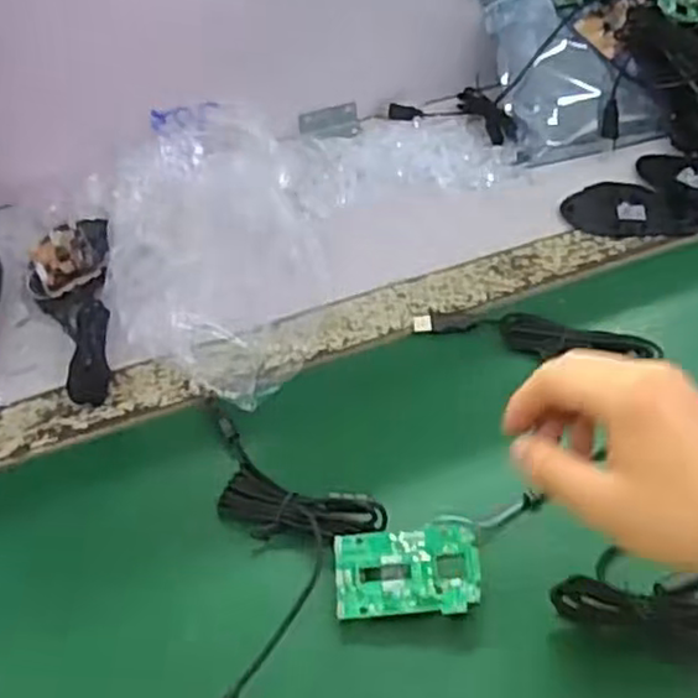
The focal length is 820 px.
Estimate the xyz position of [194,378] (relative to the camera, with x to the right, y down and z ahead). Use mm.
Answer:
(-108, 20, 581)

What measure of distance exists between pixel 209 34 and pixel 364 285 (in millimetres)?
422

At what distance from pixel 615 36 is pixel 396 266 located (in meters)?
0.312

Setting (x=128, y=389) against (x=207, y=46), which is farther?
(x=207, y=46)

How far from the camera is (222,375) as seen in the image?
1.907 feet

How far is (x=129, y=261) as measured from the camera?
64.5cm

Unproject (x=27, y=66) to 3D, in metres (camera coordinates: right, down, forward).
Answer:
(-0.297, -0.261, 0.745)

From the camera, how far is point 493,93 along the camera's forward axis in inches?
30.98

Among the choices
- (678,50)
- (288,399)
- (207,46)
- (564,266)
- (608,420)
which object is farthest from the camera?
(207,46)

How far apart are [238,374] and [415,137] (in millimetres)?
320

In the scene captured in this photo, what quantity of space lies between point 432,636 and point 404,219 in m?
0.352

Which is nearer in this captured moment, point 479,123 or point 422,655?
point 422,655

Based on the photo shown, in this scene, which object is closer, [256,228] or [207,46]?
[256,228]

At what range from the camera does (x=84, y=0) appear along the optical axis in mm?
777

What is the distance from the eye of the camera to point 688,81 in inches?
28.50

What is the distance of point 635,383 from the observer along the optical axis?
37.3 centimetres

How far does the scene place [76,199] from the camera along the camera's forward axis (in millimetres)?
712

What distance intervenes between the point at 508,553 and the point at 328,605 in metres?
0.108

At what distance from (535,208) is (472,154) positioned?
95mm

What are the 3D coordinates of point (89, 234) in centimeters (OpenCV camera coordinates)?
(-21.2, -9.4, 66.9)

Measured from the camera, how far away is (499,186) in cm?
72.9

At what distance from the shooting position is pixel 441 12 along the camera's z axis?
1.000m

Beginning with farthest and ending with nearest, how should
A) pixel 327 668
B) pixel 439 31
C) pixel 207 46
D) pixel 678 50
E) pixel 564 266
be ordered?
pixel 439 31 → pixel 207 46 → pixel 678 50 → pixel 564 266 → pixel 327 668
